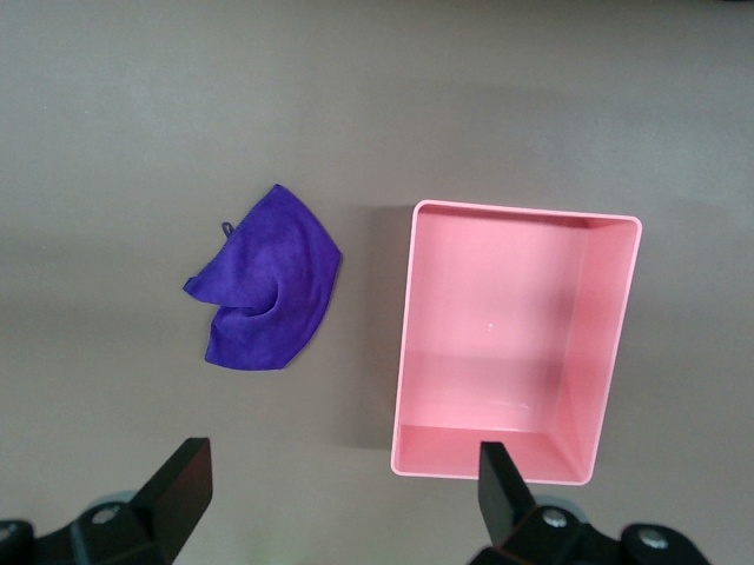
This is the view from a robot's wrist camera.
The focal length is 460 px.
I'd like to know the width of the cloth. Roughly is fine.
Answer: 0.16 metres
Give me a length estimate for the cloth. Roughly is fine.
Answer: 0.24 metres
